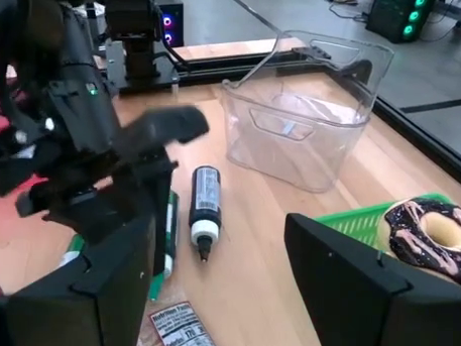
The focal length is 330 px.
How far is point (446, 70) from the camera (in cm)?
260.1
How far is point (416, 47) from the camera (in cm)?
293.0
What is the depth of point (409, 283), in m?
0.061
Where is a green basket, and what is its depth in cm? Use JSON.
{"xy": [354, 223], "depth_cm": 31.2}
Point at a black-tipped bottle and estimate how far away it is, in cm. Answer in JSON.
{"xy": [205, 222], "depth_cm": 33.1}
